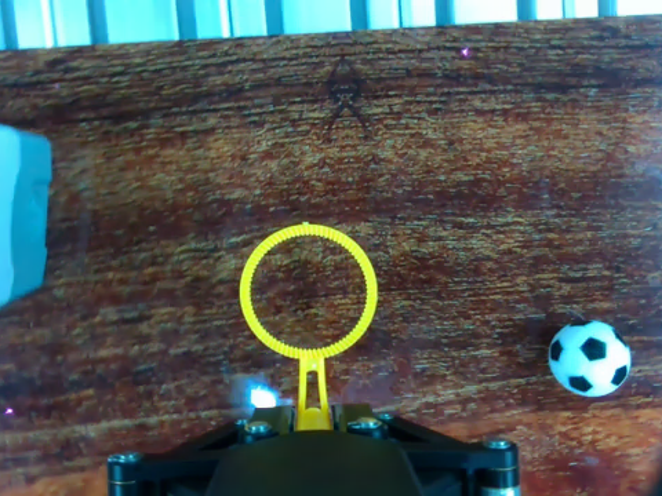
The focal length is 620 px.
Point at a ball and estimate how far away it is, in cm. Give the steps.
Location: (588, 360)
Edges: (589, 323), (589, 396)
Apparent span = 396 − 323 = 73 px
True span ≈ 3.3 cm
Depth = focal length × true span / apparent span = 620 × 3.3 / 73 = 28.0 cm
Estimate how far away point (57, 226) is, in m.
0.288
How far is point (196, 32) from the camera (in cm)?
28.6
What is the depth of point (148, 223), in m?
0.292
